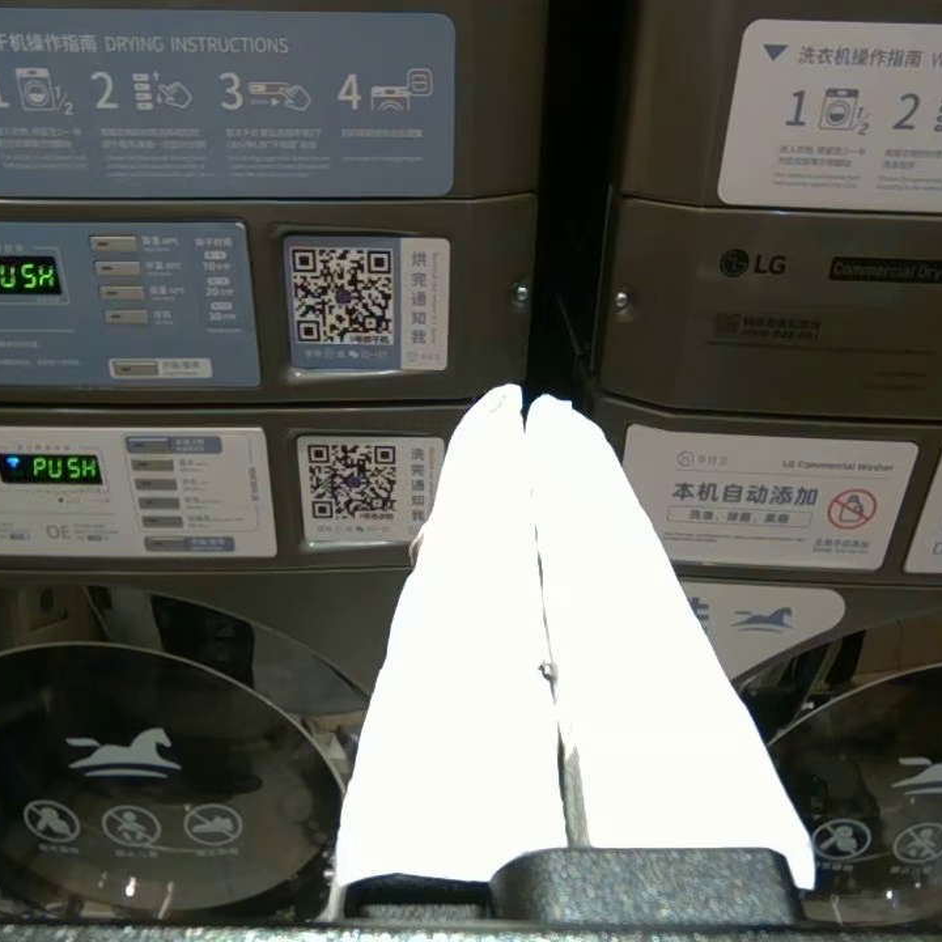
Ignore everything else; how wide is the QR sticker at pixel (336, 276)?
(a) 31 mm (b) 63 mm
Answer:
(b)
Looking at this photo, what's the depth of the QR sticker at pixel (336, 276)?
(a) 529 mm (b) 1113 mm (c) 251 mm (d) 119 mm
Answer:
(a)
